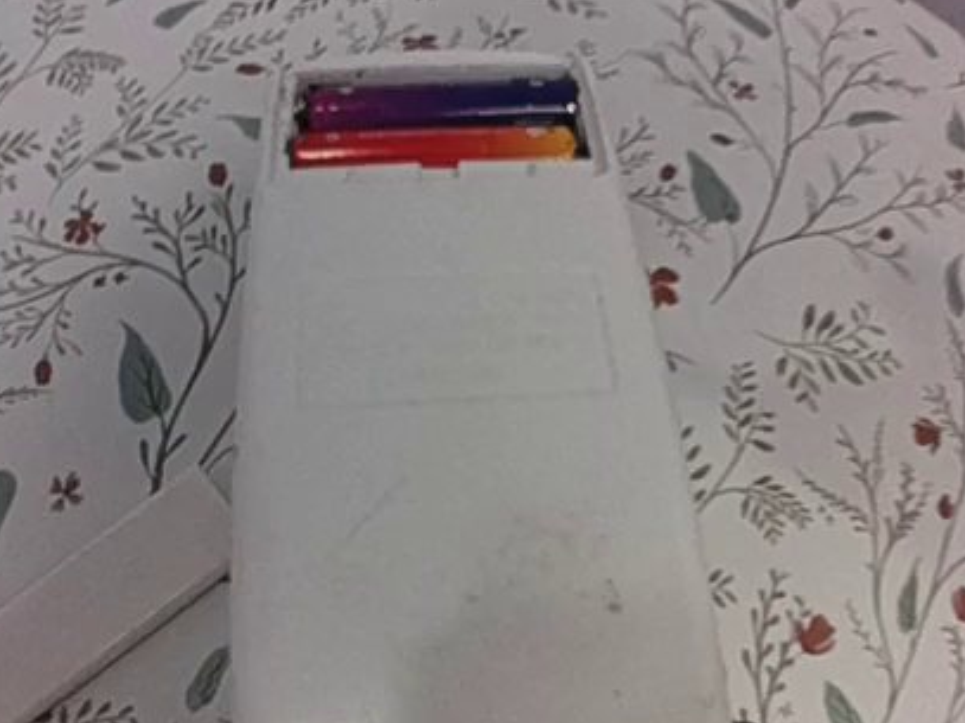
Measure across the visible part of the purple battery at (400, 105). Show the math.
Real span ≈ 4.4 cm
Endpoints: (304, 108), (576, 100)
Span in pixels = √((576 − 304)² + (108 − 100)²) = 272 px
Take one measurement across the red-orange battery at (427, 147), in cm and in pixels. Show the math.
Real span ≈ 4.3 cm
Endpoints: (292, 150), (577, 145)
Span in pixels = √((577 − 292)² + (150 − 145)²) = 285 px
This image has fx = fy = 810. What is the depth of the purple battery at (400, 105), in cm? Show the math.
Distance from the camera = focal length × real span / span in pixels = 810 × 4.4 / 272 = 13.1 cm
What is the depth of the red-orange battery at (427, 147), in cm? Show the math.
Distance from the camera = focal length × real span / span in pixels = 810 × 4.3 / 285 = 12.2 cm
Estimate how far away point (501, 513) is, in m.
0.088
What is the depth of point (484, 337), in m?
0.099
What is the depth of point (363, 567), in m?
0.084
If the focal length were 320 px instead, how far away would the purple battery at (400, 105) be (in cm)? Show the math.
Distance from the camera = focal length × real span / span in pixels = 320 × 4.4 / 272 = 5.2 cm
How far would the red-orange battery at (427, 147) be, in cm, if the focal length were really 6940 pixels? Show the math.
Distance from the camera = focal length × real span / span in pixels = 6940 × 4.3 / 285 = 104.7 cm
